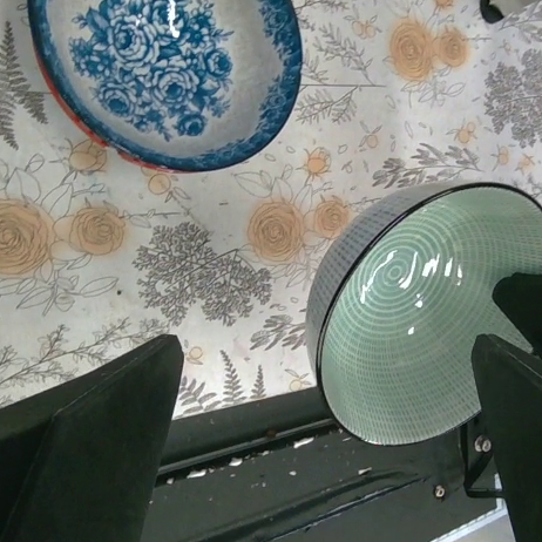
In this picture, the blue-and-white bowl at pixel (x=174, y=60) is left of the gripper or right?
Left
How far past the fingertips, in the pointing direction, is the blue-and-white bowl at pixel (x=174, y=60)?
0.173m
